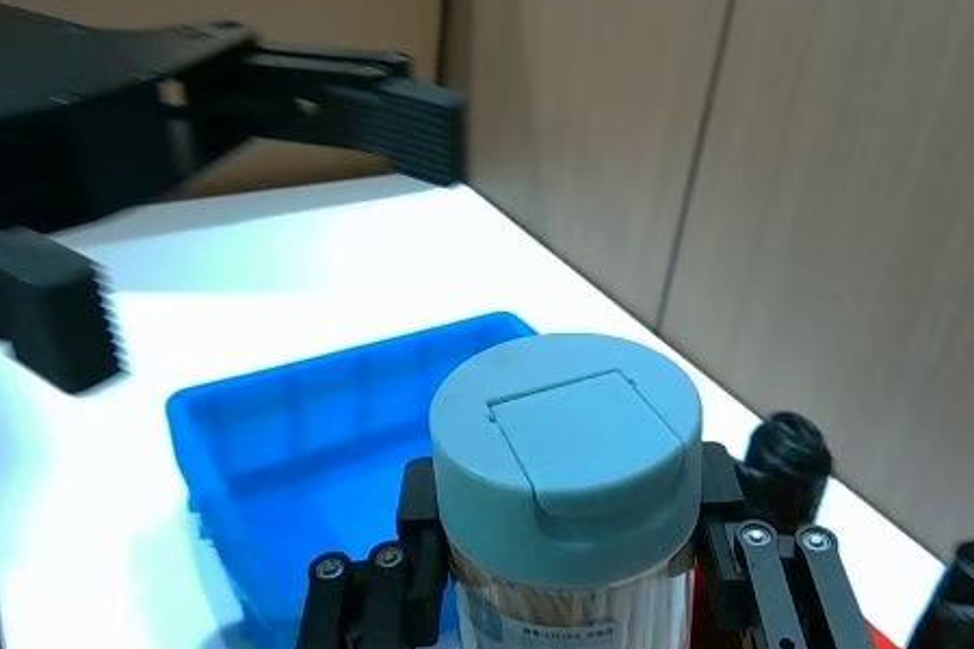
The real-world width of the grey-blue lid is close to 42 mm.
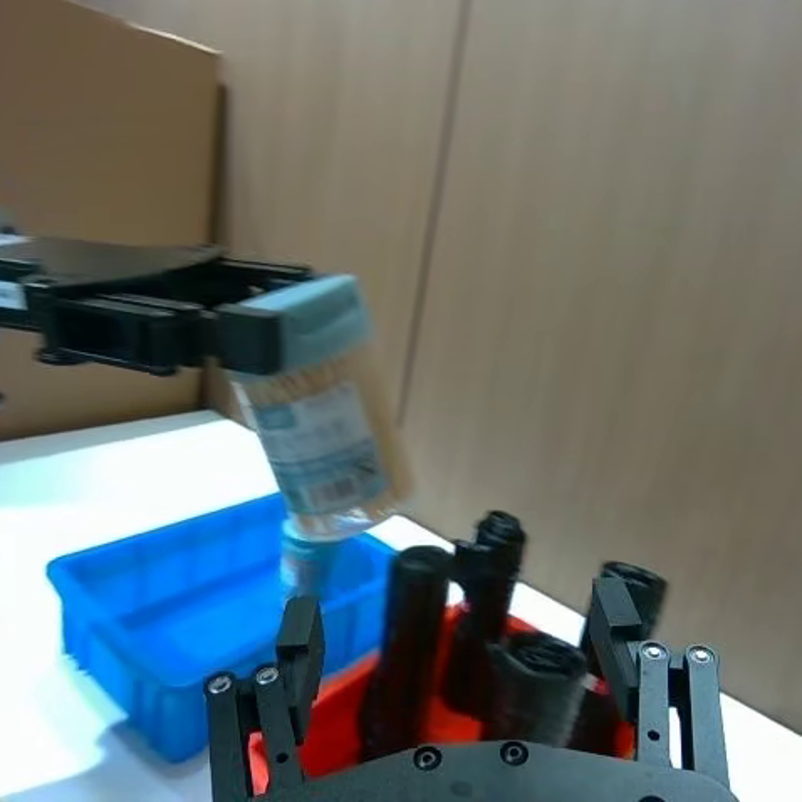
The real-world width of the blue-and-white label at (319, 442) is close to 34 mm.
